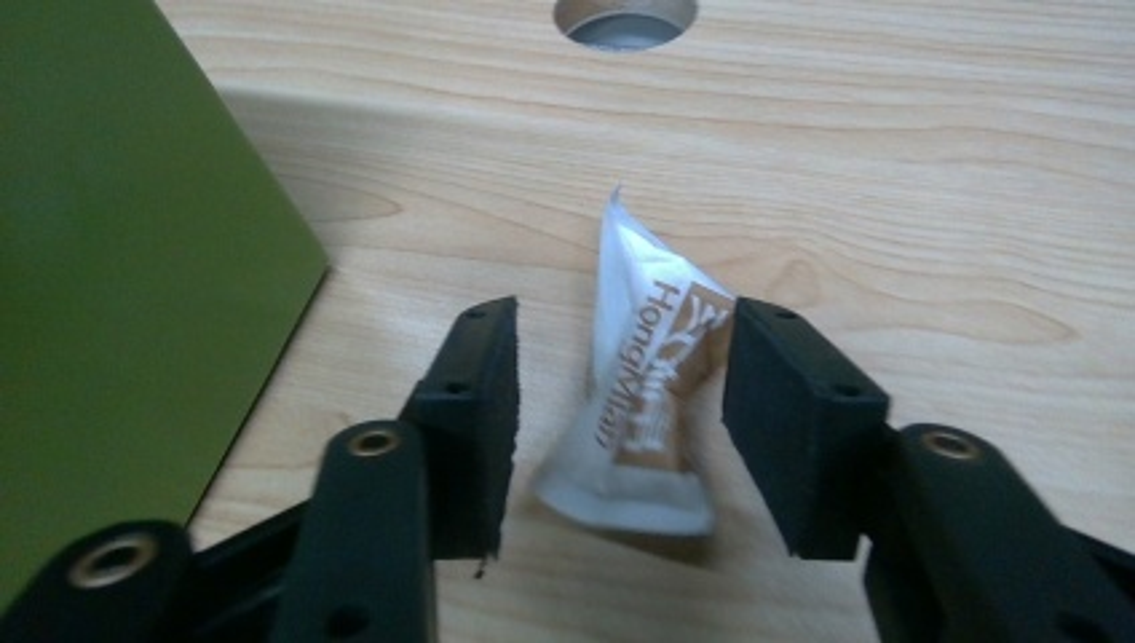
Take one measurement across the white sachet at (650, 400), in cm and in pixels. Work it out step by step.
Physical span ~ 5.1 cm
Edge pixels: (617, 528), (687, 264)
Apparent span = sqrt((687 - 617)**2 + (528 - 264)**2) = 273 px
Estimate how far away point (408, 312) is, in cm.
14.4
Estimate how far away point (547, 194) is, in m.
0.163
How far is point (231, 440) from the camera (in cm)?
12.5
